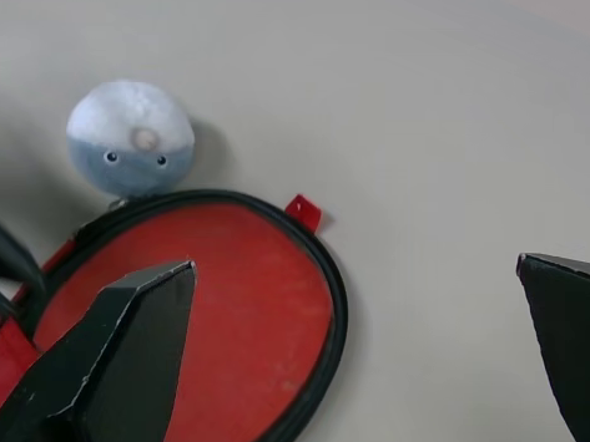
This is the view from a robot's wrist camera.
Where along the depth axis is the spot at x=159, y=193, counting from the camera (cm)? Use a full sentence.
The estimated depth of the spot at x=159, y=193 from the camera is 34.3 cm.
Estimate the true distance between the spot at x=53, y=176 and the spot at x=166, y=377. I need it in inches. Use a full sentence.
From the spot at x=53, y=176 to the spot at x=166, y=377 it is 12.6 in.
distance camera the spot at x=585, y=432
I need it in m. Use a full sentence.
In this image, the depth of the spot at x=585, y=432 is roughly 0.079 m.
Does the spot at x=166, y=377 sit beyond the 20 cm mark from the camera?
nope
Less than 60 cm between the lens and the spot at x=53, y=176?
yep
